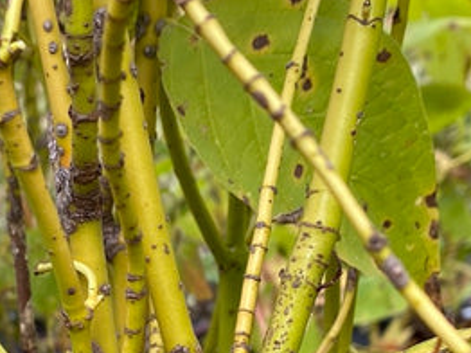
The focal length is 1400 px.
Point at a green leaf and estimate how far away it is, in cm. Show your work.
Pixel: (248, 126)
Edges: (173, 26), (435, 238)
Span in pixels = √((435 - 173)² + (238 - 26)²) = 337 px
Real span ≈ 7.2 cm
Depth = focal length · real span / span in pixels = 1400 · 7.2 / 337 = 29.9 cm
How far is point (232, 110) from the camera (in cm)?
30.1
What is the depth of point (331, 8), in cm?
29.5
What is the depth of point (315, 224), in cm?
26.8
